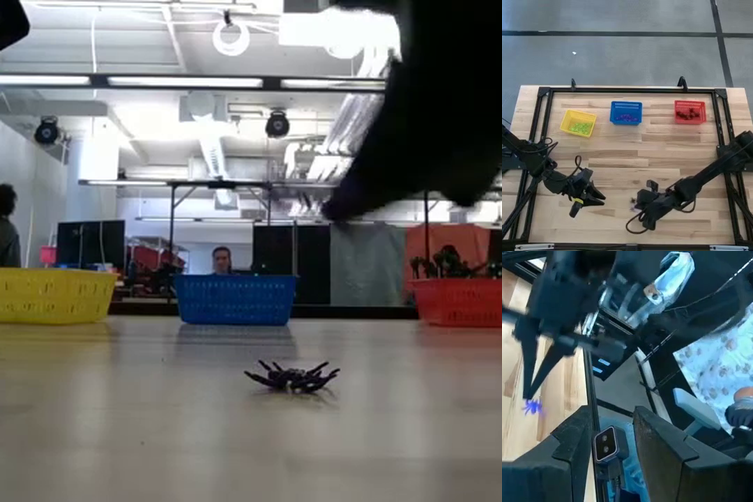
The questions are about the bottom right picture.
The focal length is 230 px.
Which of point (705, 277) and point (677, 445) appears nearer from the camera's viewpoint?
point (677, 445)

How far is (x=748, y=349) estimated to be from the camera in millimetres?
1920

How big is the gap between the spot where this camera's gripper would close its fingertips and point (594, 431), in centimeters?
28.4

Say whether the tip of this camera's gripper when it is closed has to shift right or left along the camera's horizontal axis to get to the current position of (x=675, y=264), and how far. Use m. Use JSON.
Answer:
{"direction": "right", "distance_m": 0.381}

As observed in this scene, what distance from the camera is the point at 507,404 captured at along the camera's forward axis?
11.64 inches

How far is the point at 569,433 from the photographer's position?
2.86 inches

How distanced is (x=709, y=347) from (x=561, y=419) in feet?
6.78

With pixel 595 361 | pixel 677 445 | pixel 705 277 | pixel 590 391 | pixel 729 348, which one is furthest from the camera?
pixel 705 277

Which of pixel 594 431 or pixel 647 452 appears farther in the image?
pixel 594 431

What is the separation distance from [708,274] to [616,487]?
7.892ft

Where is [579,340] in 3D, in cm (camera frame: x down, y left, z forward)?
(-4.2, 5.6, 25.8)

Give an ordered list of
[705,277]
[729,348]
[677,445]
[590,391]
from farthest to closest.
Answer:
[705,277] > [729,348] > [590,391] > [677,445]

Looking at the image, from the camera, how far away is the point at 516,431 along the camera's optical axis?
11.06 inches

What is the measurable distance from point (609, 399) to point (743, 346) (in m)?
1.17

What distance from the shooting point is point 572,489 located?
2.21 inches

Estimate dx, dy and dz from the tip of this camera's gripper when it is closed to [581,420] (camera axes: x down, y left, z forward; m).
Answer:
(-0.003, 0.011, -0.026)

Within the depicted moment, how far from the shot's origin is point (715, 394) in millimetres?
2085

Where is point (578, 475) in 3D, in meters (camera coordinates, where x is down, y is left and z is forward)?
(0.030, 0.015, 0.065)

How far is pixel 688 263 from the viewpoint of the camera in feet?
6.85

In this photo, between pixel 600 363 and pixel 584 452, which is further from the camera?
pixel 600 363

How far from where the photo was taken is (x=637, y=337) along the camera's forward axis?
0.77 metres

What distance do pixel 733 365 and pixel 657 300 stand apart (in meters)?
0.82

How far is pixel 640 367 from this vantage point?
2954 millimetres

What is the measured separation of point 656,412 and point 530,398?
224.8 centimetres

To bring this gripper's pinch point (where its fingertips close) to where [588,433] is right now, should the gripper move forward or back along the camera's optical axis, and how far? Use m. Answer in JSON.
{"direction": "back", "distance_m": 0.025}

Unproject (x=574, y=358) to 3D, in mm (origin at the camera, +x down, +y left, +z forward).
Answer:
(-38, 116, 478)

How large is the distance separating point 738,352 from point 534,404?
1.96 m
